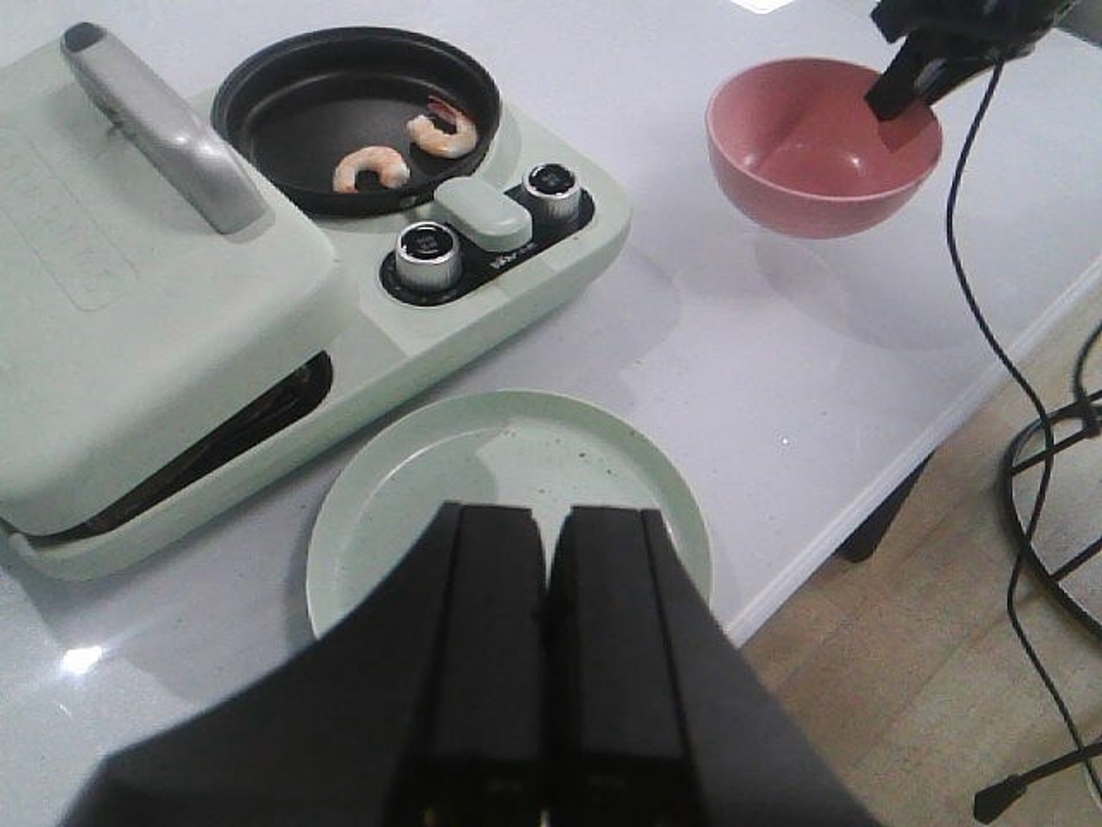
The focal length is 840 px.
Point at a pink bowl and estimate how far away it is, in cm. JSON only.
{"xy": [804, 159], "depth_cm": 56.7}
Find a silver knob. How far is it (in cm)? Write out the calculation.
Position in the image: (426, 250)
Endpoints: (427, 221), (427, 292)
Span in the image = 292 − 221 = 71 px
True span ≈ 3.8 cm
Distance = focal length × true span ÷ span in the image = 840 × 3.8 ÷ 71 = 45.0 cm
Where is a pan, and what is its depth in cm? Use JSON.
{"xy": [328, 93], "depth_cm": 55.2}
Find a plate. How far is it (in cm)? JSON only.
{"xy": [541, 452], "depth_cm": 44.0}
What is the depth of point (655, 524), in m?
0.111
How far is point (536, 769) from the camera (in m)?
0.070
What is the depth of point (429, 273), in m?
0.423
